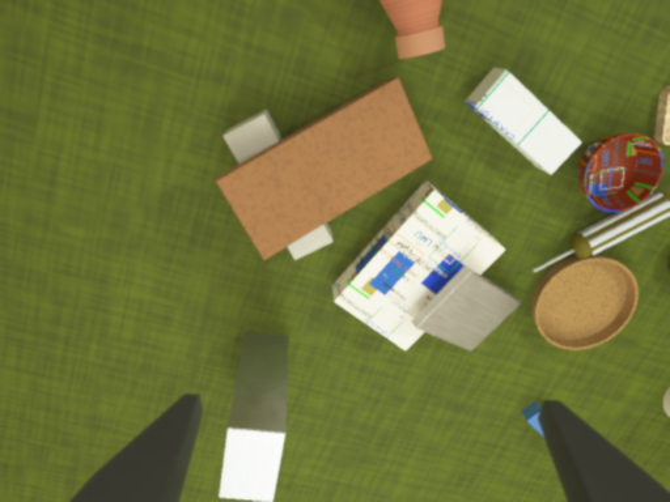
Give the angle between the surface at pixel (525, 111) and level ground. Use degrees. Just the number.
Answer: 0
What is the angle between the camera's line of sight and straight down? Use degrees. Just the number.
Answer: 23
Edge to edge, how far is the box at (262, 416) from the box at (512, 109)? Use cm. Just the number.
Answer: 23
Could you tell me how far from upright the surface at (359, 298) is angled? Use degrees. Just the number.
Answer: 90
